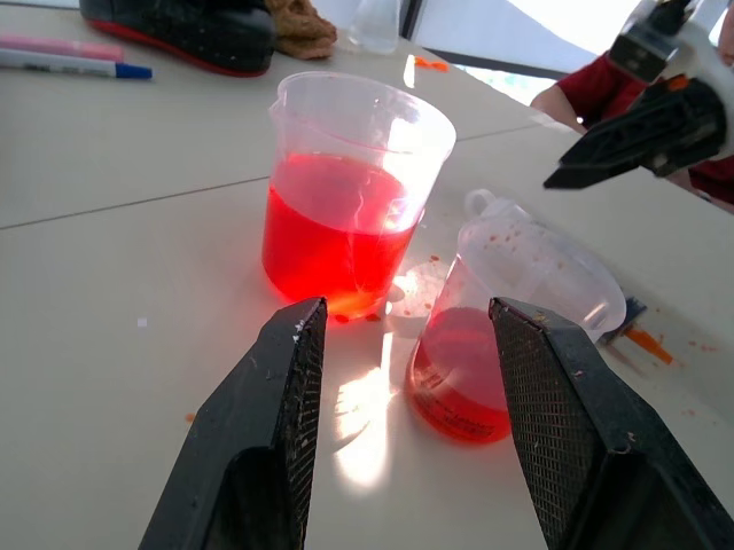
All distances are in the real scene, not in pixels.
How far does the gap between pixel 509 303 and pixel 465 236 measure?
12.0 centimetres

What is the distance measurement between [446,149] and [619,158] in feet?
0.441

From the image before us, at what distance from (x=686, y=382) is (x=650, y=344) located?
0.116ft

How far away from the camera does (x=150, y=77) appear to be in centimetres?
44.3

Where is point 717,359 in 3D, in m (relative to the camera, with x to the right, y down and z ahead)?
(0.277, 0.067, 0.357)

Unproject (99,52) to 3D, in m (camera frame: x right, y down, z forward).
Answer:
(-0.251, -0.208, 0.420)

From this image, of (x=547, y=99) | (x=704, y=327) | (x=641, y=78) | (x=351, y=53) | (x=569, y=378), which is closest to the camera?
(x=569, y=378)

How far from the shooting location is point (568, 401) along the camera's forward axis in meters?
0.067

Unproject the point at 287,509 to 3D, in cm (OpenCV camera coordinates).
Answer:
(-1.2, 3.4, 6.5)

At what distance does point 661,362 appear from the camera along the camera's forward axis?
1.096 ft

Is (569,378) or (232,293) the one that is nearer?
(569,378)

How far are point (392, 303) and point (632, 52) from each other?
22.3 centimetres

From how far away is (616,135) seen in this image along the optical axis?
0.967 feet

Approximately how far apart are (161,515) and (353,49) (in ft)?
2.549

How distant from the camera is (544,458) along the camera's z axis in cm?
7.5

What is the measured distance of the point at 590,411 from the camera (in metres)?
0.062

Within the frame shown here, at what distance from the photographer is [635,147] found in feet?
0.955

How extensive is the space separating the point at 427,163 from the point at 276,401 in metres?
0.186

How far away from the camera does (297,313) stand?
8.7cm

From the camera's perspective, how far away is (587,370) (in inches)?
2.71

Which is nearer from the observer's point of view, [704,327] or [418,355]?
[418,355]

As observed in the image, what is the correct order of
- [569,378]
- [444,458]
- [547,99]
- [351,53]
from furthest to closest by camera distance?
1. [547,99]
2. [351,53]
3. [444,458]
4. [569,378]
